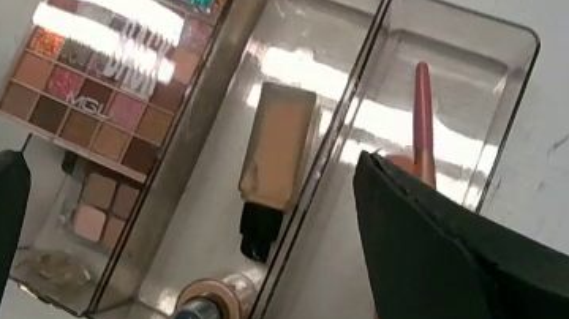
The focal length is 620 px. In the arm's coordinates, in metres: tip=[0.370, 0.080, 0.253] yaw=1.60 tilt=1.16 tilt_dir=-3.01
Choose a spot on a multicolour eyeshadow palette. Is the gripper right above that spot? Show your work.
Multicolour eyeshadow palette: pixel (106, 65)
Spot straight below the gripper: (293, 226)
Error right in the picture ≈ -0.098 m
Error up in the picture ≈ 0.087 m
Picture right, in the arm's axes = (cos(yaw), sin(yaw)) = (cos(1.60), sin(1.60)) = (-0.029, 1.000)
Picture up, in the arm's axes = (-sin(yaw), cos(yaw)) = (-1.000, -0.029)
Move = error right × picture right + error up × picture up = -0.098 × (-0.029, 1.000) + 0.087 × (-1.000, -0.029) = (-0.084, -0.101) m
Target = tip + move = (0.370, 0.080) + (-0.084, -0.101) = (0.286, -0.021) m
Length of the move = √((-0.084)² + (-0.101)²) = 0.131 m
Lined up (within 0.02 m)? 0.131 ≥ 0.02, so no
